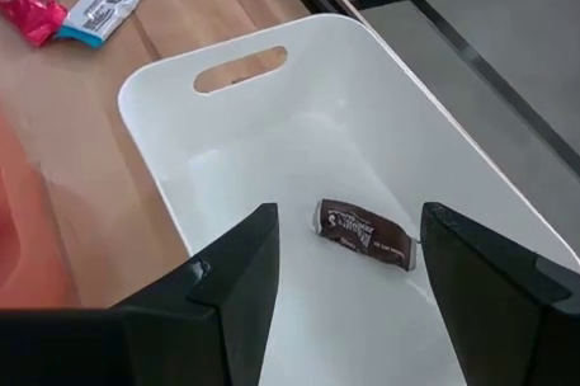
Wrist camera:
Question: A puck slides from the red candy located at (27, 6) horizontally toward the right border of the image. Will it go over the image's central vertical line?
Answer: yes

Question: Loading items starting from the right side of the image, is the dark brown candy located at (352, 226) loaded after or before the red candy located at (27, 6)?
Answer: before

